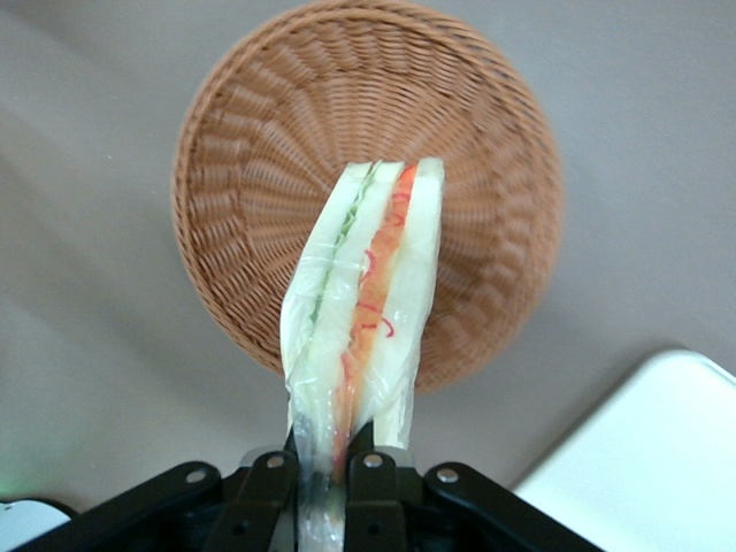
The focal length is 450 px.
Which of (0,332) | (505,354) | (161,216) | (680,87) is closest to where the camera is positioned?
(680,87)

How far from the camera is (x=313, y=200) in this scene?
1.226ft

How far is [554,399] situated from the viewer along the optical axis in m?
0.39

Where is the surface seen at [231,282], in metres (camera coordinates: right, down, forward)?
(-0.120, 0.000, 0.384)

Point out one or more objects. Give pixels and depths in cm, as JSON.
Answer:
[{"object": "basket", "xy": [265, 150], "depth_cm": 37.4}, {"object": "tray", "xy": [656, 460], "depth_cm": 38.5}, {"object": "sandwich", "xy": [366, 311], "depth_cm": 15.8}]

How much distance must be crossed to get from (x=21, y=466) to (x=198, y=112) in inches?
19.74

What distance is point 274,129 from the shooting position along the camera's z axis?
0.37 m

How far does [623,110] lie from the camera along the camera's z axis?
32.4 centimetres

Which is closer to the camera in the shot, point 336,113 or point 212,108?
point 212,108

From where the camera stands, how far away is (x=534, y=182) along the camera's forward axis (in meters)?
0.30

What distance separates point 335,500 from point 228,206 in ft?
1.02

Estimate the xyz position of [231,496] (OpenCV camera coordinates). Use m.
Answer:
(-0.034, 0.053, 0.109)

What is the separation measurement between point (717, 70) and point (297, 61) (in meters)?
0.30

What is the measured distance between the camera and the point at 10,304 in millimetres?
478

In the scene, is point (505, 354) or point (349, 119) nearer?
point (349, 119)

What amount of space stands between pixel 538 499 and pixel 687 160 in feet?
1.04

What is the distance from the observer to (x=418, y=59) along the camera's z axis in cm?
31.6

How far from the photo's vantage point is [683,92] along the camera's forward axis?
0.32 metres
